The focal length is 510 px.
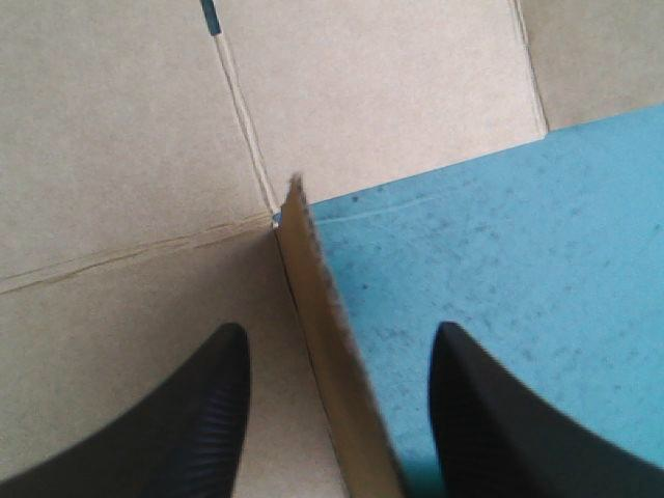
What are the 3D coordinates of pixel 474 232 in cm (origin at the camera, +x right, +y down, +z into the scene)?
(5.2, 0.3, 18.5)

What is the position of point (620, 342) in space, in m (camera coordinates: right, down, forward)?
(0.110, 0.045, 0.197)

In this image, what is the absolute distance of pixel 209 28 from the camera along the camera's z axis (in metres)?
0.166

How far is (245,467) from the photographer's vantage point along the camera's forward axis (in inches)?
6.92

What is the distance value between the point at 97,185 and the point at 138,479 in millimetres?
121

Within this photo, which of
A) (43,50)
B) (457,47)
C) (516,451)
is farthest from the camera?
(457,47)

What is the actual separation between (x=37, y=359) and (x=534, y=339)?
170 mm

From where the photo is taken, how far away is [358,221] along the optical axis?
178mm

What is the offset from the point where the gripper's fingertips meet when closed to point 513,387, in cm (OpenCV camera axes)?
(3.0, -0.4, -3.3)

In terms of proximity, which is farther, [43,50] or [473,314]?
[473,314]

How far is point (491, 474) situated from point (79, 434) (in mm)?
140

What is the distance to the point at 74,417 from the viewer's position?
166mm

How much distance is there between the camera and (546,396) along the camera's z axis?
192mm

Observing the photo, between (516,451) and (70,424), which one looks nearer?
(516,451)

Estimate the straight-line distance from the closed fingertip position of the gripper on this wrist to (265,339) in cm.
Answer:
5.8

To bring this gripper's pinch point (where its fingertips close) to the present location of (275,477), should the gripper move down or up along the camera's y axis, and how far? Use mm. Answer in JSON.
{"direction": "down", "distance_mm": 55}

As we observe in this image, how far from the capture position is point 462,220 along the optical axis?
0.184 m

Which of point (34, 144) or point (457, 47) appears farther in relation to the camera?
point (457, 47)

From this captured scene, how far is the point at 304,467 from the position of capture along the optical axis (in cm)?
17.9

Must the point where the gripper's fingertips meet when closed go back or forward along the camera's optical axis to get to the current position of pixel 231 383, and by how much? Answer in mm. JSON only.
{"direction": "back", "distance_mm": 19}

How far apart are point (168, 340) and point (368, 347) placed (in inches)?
2.67

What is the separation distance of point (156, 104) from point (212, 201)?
0.035 m

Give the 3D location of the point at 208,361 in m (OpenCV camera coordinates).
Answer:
(-0.023, 0.026, 0.098)

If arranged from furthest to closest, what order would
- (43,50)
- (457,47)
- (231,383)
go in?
(457,47) → (43,50) → (231,383)

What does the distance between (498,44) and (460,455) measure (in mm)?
142

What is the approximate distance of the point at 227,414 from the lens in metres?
0.100

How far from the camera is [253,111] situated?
0.170 meters
